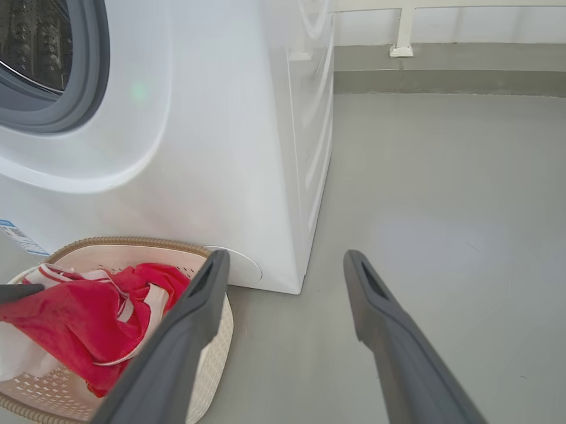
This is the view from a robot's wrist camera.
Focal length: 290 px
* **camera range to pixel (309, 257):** 55.1 cm.
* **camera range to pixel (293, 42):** 28.2 cm.
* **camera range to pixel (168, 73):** 24.8 cm.
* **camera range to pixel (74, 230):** 47.4 cm.
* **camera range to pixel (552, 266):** 48.8 cm.
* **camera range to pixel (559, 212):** 56.9 cm.
